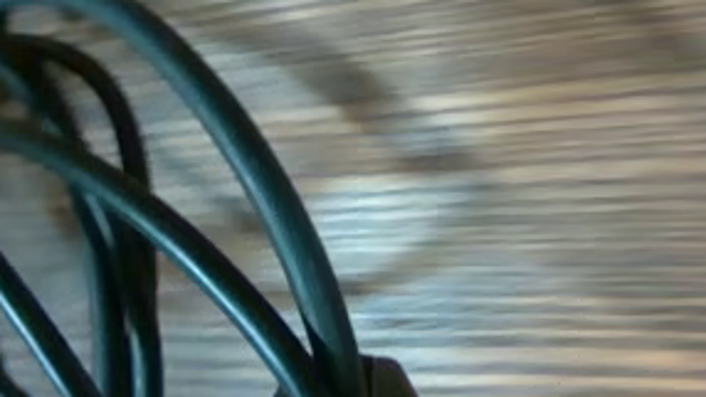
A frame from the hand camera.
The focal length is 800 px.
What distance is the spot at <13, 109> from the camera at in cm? 14.3
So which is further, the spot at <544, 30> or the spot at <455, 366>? spot at <455, 366>
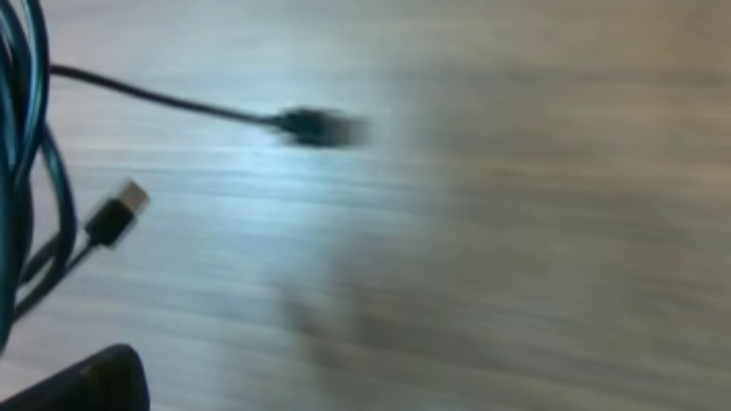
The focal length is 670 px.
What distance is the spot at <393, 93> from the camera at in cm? 34.4
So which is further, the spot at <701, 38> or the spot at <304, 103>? spot at <304, 103>
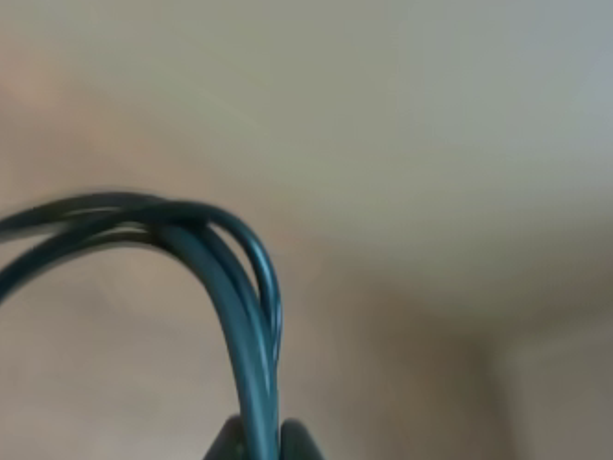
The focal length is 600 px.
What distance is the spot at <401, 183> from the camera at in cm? 66.3
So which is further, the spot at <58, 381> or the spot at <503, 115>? spot at <503, 115>
